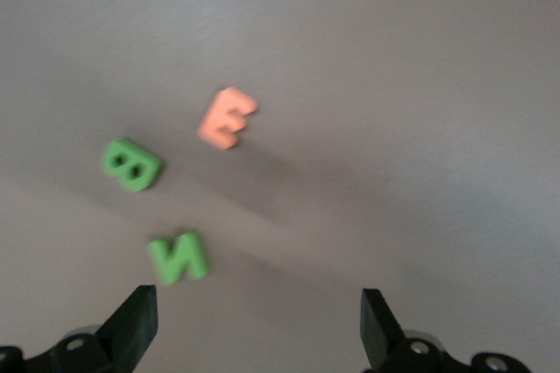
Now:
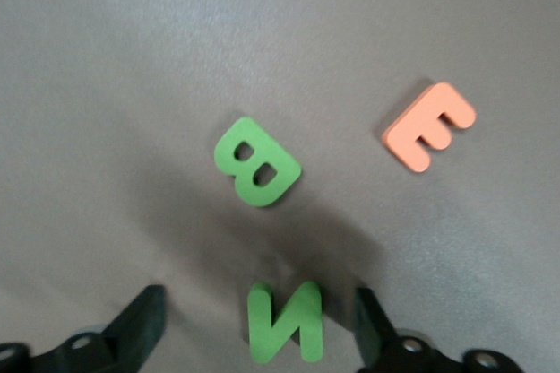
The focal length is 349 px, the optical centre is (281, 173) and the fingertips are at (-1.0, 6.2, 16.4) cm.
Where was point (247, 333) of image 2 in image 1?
[152, 267]
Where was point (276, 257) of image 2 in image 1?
[161, 217]
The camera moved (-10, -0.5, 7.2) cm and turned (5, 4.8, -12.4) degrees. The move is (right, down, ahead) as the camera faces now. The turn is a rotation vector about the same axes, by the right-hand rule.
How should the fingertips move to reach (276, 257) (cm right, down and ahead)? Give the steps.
In image 1: (161, 217)
Lens distortion: small
Corrected for the turn = (161, 217) rotated by (-5, -4.8, 12.4) degrees = (115, 219)
Shift in x = 115 - 276 = -161 px
Pixels from centre = 115 - 281 = -166 px
Depth = (focal length × move right - pixels from centre × move ahead) / shift = (349 × (-10) - (-166) × 7.2) / (-161) = (-3490 - (-1195.2)) / (-161) = -2294.8 / (-161) = 14.3 cm
Right of the camera = (x - centre x) × depth / focal length = (276 - 281) × 14.3 / 349 = -0.2 cm
Down from the camera = (y - centre y) × depth / focal length = (257 - 173) × 14.3 / 349 = 3.4 cm
Offset = (right, down, depth) - fingertips = (-0.2, 3.4, 14.3) - (-1.0, 6.2, 16.4) = (0.8, -2.8, -2.1) cm
If I closed now, would that point be between the fingertips? no
